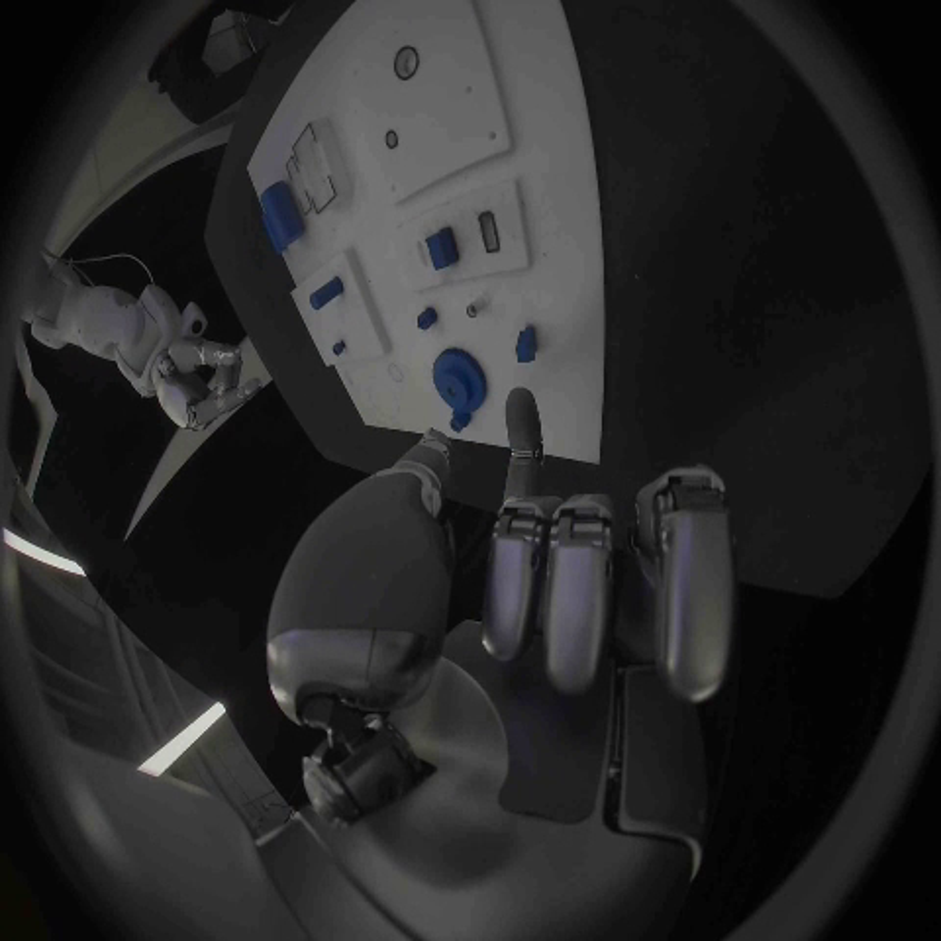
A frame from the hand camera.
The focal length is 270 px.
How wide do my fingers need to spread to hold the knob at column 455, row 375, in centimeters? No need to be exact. About 5cm, judging by the image.
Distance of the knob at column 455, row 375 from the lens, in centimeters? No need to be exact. Estimated at 26cm.
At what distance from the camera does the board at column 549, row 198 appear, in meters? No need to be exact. 0.13m or so.
